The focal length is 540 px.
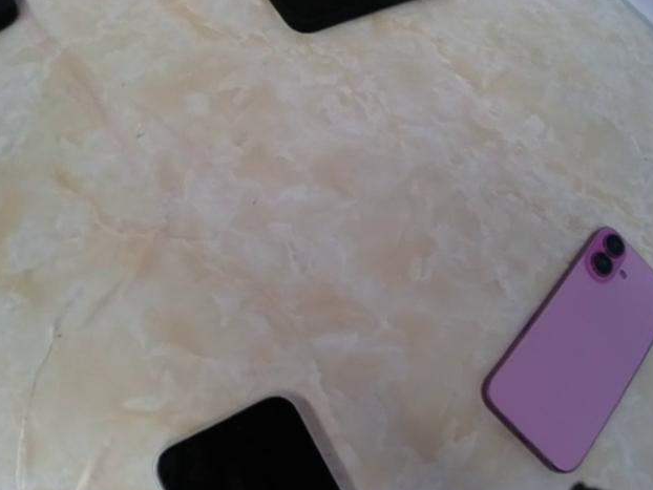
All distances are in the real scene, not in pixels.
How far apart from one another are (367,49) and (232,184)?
133mm

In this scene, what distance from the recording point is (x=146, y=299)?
0.823ft

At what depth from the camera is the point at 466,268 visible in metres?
0.29

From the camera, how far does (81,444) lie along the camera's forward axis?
221mm

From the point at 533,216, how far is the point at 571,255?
34mm

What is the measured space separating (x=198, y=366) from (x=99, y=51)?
19.4 centimetres

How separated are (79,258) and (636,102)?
405 millimetres

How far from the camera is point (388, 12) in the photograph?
35.1cm

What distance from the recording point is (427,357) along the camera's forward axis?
0.27m

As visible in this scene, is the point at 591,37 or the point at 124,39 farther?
the point at 591,37

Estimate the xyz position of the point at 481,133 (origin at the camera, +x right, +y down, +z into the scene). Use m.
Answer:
(0.098, -0.071, 0.329)

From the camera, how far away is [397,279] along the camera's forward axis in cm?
28.2

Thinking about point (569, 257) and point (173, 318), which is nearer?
point (173, 318)

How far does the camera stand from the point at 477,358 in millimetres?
275

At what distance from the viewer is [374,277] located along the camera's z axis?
11.01 inches

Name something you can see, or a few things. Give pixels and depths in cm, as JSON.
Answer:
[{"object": "pink phone", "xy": [576, 363], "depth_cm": 27.9}]

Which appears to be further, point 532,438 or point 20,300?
point 532,438

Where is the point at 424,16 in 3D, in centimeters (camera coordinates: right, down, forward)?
(6.9, -16.1, 35.8)
